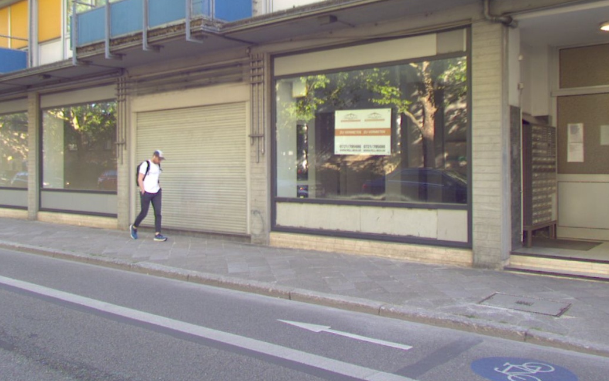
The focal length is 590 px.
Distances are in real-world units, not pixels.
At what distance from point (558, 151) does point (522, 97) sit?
1899 millimetres

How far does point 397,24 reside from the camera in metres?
8.82

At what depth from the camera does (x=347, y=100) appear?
17068mm

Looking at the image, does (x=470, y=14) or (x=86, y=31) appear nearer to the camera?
(x=470, y=14)

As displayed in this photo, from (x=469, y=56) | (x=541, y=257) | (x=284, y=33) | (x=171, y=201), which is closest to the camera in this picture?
(x=541, y=257)

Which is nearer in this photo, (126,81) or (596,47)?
(596,47)

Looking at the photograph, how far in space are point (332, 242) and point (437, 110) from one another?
7.72 m

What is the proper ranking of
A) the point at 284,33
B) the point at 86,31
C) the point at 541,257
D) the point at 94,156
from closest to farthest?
the point at 541,257 → the point at 284,33 → the point at 86,31 → the point at 94,156

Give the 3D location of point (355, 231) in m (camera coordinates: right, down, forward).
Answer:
(0.79, 0.63, 9.49)

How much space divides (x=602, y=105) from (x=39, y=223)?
12935mm

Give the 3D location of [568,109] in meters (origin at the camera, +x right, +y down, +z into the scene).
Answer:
(4.23, -1.29, 9.96)

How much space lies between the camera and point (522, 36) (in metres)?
8.64

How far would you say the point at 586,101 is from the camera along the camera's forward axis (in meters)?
9.76

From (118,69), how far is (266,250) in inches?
220

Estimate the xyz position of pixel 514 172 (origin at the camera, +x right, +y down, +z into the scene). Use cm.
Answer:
(280, -25, 825)

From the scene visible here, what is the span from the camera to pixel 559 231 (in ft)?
33.0

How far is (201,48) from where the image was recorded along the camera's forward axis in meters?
10.7

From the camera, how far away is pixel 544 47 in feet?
32.5

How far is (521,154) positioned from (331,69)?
317 cm

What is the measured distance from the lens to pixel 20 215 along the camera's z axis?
51.3ft

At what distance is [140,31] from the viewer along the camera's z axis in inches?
399

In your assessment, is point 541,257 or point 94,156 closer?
point 541,257

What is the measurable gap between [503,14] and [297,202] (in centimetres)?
426
